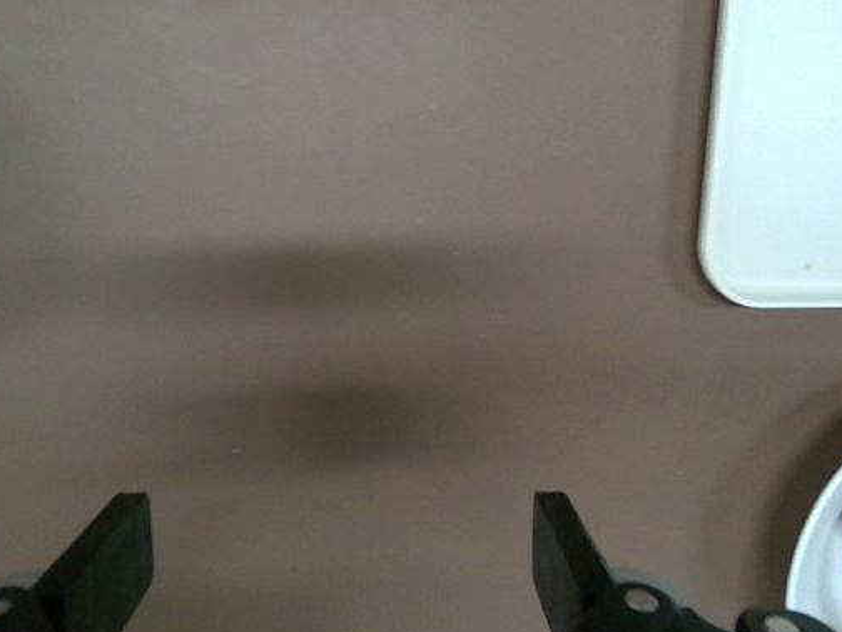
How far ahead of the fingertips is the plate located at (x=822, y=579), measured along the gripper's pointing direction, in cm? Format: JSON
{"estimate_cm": 17.3}
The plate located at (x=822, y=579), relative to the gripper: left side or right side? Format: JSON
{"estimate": "right"}
